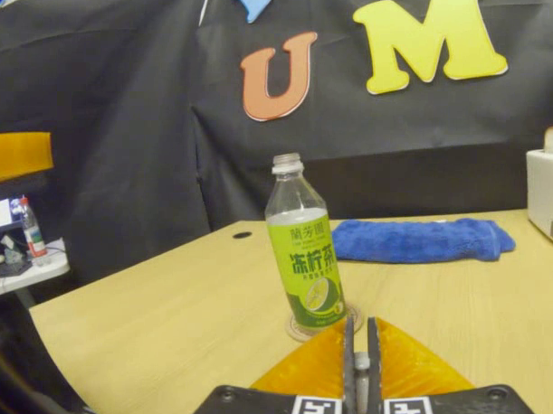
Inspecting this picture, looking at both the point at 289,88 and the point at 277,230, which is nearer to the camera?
the point at 277,230

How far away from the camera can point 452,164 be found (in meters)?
0.617

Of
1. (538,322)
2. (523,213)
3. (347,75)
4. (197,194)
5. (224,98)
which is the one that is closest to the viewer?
(538,322)

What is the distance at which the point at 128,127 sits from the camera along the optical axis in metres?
1.003

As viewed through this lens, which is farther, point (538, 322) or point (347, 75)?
point (347, 75)

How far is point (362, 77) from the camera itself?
71.9 centimetres

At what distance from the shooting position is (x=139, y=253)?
1.091m

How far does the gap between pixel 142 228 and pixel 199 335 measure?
815 mm

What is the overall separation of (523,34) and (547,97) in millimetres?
182

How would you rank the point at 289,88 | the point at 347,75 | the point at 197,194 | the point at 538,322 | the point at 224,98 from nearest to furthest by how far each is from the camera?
1. the point at 538,322
2. the point at 347,75
3. the point at 289,88
4. the point at 224,98
5. the point at 197,194

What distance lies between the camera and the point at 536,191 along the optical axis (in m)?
0.406

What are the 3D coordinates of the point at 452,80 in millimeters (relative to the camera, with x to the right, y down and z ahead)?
(392, -351, 559)

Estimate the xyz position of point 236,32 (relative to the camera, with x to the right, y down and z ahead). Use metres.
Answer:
(-0.204, -0.750, 0.972)

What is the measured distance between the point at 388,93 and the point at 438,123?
161mm

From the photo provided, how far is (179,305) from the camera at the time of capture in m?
0.474

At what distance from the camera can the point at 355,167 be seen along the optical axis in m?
0.794

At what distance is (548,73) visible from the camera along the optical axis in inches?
14.98

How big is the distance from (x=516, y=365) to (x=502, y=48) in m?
0.710

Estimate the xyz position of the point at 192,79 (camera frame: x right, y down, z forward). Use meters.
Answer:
(-0.371, -0.571, 1.077)

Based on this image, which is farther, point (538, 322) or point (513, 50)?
point (513, 50)

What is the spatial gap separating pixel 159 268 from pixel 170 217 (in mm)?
397

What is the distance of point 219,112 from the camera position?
3.540ft

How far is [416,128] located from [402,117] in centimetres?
5.1
